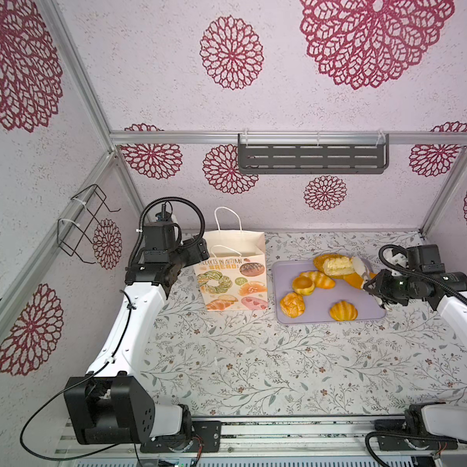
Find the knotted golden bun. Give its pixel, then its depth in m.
(292, 304), 0.966 m
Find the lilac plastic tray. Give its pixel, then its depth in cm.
(317, 309), 99.5 cm
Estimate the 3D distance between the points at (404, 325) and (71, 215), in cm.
104.1
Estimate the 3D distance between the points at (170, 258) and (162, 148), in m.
0.537
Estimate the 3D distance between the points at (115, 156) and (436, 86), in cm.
102.3
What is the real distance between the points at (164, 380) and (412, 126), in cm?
110.7
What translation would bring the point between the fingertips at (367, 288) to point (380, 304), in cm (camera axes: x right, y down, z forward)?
0.7, 3.2, -8.0
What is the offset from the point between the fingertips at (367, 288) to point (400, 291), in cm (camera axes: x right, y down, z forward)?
3.6, -0.6, -13.4
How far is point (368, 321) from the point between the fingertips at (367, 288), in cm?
20.1
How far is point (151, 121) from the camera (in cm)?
91.5
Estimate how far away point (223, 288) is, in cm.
90.4
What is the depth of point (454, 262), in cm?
110.1
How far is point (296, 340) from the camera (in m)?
0.934
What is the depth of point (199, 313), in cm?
99.4
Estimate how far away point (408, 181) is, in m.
1.111
